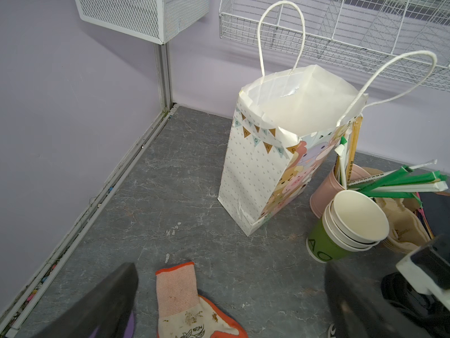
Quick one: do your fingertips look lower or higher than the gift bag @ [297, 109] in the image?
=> The fingertips are lower in the image.
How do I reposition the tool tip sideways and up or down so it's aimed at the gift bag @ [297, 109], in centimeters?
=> Approximately 16.4 centimetres to the right and 0.1 centimetres up.
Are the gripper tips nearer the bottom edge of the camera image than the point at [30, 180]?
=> Yes.
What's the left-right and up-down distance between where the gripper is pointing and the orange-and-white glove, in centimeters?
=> Move the gripper 5.6 centimetres to the left and 24.6 centimetres down.
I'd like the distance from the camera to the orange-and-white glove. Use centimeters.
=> Around 29.9 centimetres.
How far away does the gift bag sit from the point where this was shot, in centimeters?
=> I'd estimate 43.3 centimetres.
